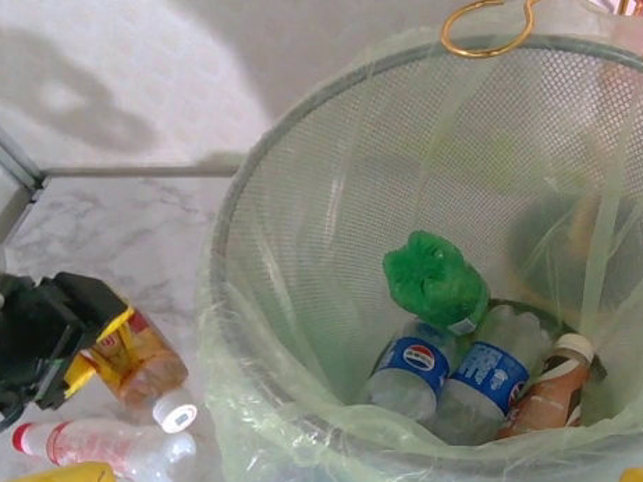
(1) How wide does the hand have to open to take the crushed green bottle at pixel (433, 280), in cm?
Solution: About 6 centimeters.
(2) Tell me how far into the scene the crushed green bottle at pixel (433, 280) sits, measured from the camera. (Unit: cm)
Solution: About 40 centimeters.
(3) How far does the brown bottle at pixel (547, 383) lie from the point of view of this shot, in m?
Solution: About 0.45 meters.
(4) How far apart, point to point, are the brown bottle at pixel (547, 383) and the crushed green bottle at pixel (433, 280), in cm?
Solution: About 14 centimeters.
